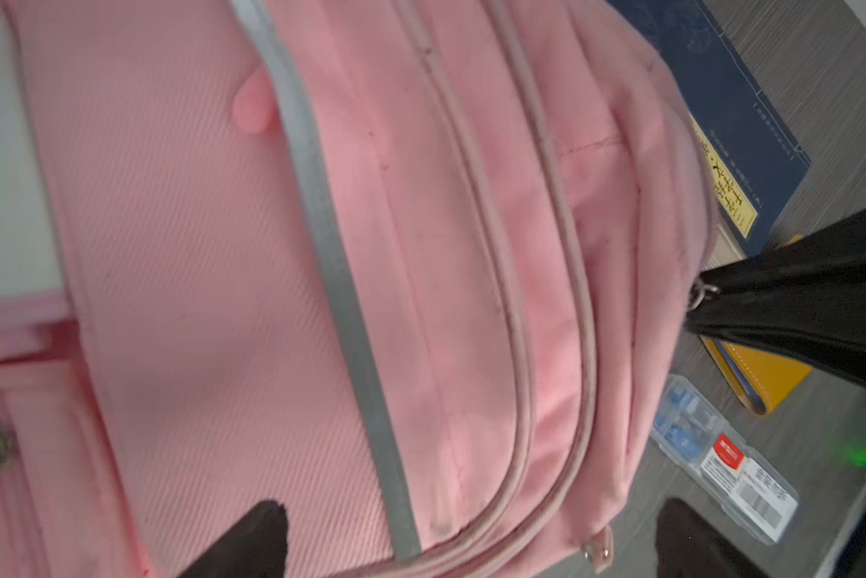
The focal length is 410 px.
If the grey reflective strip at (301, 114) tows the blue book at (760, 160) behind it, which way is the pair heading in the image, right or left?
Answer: left
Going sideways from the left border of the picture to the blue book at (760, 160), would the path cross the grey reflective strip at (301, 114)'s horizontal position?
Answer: yes
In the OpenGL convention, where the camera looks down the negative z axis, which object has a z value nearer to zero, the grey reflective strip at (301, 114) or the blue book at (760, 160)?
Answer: the grey reflective strip
